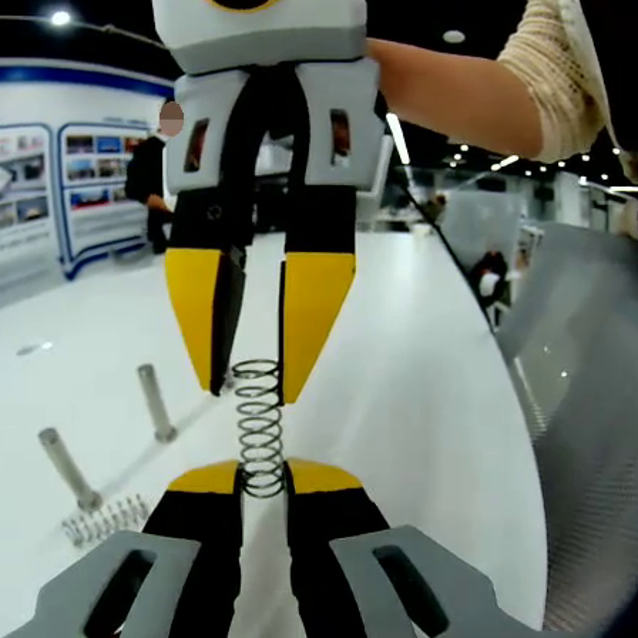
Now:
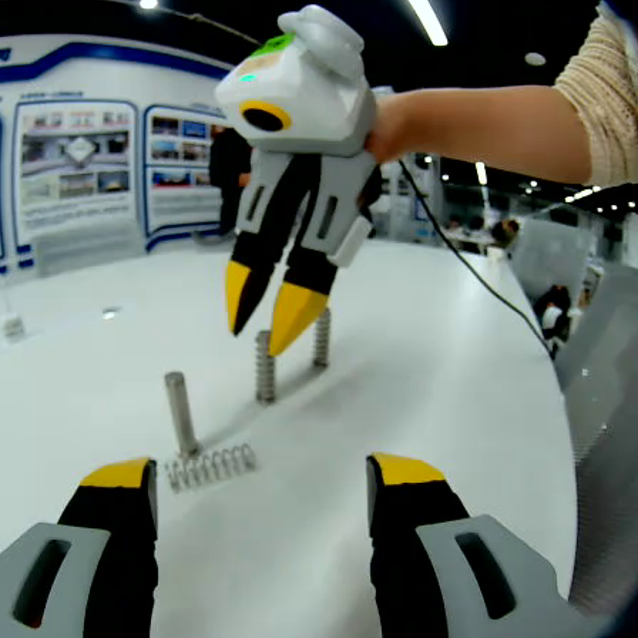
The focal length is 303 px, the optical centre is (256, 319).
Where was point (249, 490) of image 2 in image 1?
hidden
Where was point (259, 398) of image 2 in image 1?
[158, 435]
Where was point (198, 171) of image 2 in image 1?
[115, 187]
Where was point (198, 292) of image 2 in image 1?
[110, 318]
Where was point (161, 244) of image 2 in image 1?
[84, 267]
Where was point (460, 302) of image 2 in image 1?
[386, 286]
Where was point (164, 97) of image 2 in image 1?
[77, 115]
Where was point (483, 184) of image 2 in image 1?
[406, 163]
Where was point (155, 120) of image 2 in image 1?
[70, 139]
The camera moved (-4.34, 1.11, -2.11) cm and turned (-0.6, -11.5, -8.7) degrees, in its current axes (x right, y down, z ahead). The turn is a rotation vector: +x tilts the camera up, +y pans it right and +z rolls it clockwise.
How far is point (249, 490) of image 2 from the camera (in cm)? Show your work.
Same point in image 1: hidden, so can't triangulate
Estimated depth ≈ 15.1 cm
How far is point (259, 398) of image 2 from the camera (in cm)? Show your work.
Same point in image 1: (158, 435)
Lens distortion: too large to triangulate
Estimated depth ≈ 23.1 cm
